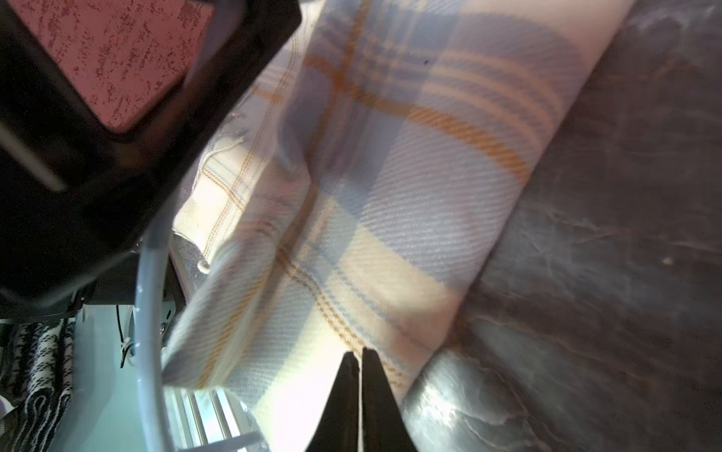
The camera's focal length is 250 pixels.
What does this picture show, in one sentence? It shows a close view of a pale plaid cloth beside a dark creased surface, with black gripper tips at the bottom edge and a black object on the left.
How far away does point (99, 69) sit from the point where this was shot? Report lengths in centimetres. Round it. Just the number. 46
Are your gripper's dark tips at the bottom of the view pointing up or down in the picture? They are pointing up.
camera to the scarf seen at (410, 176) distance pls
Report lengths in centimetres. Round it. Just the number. 12
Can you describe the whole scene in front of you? A plaid cloth in pale blue, cream and orange lies across the middle of the view, next to a dark, creased, slightly shiny surface. A black object with a reddish-pink textured panel and a pale tube-like piece are close to the camera on the left, and the dark tips of my gripper show at the bottom. In the lower left there is a pale greenish surface with some black-and-white patterned fabric on it.
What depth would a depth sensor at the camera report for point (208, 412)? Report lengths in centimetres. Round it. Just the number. 23
